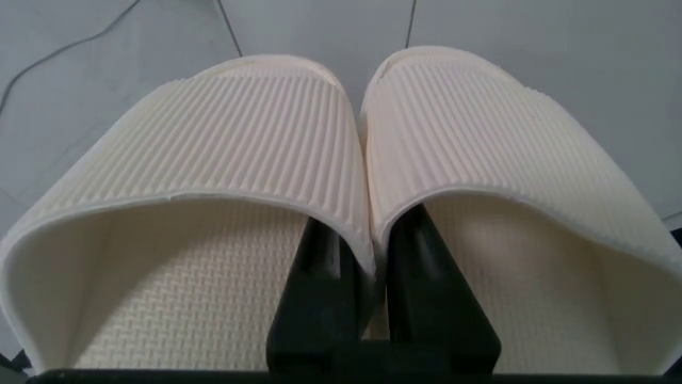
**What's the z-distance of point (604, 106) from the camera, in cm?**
30.5 centimetres.

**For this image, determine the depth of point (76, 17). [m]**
0.964 metres.

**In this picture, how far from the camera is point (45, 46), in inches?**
36.7 inches, roughly.

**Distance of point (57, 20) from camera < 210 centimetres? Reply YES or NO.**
YES

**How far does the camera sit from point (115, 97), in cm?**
Somewhere near 84.0 centimetres.

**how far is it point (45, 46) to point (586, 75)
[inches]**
roughly 48.4 inches

